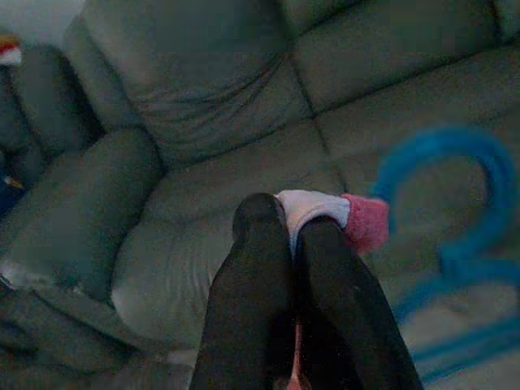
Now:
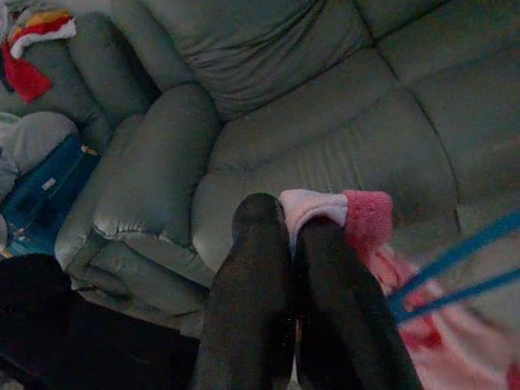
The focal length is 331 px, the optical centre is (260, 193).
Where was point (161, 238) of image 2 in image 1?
[76, 289]
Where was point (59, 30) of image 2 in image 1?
[2, 56]
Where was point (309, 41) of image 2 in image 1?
[255, 106]
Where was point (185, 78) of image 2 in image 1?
[131, 122]
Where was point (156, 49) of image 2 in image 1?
[104, 91]
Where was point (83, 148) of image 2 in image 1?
[6, 179]
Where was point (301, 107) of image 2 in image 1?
[241, 167]
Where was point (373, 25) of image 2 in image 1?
[313, 101]
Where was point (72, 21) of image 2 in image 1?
[18, 49]
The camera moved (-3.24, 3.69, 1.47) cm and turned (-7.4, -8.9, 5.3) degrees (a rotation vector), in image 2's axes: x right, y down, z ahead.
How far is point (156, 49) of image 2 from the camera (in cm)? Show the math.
In image 1: (104, 91)
Lens distortion: small
With the camera's turn undone = (104, 91) rotated by (7.4, 8.9, -5.3) degrees = (147, 63)
Disparity in y = 63 - 49 = 14 px
Pixels from centre = 63 - 193 = -130 px
Depth = (focal length × move down - pixels from centre × move ahead) / disparity = (331 × 3.69 - (-130) × 1.47) / 14 = (1221.39 - (-191.1)) / 14 = 1412.49 / 14 = 100.9 cm
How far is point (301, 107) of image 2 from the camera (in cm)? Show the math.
In image 1: (241, 167)
Lens distortion: small
With the camera's turn undone = (241, 167) rotated by (7.4, 8.9, -5.3) degrees = (288, 123)
Disparity in y = 123 - 107 = 16 px
Pixels from centre = 123 - 193 = -70 px
Depth = (focal length × move down - pixels from centre × move ahead) / disparity = (331 × 3.69 - (-70) × 1.47) / 16 = (1221.39 - (-102.9)) / 16 = 1324.29 / 16 = 82.8 cm
